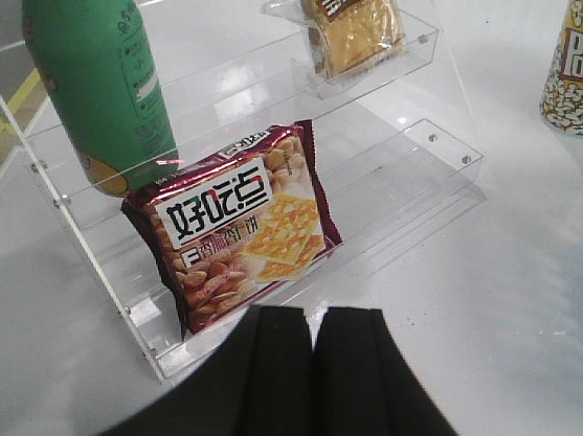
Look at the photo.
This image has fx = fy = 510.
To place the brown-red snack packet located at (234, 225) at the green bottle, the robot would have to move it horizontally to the left in the image.
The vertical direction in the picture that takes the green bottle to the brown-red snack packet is down.
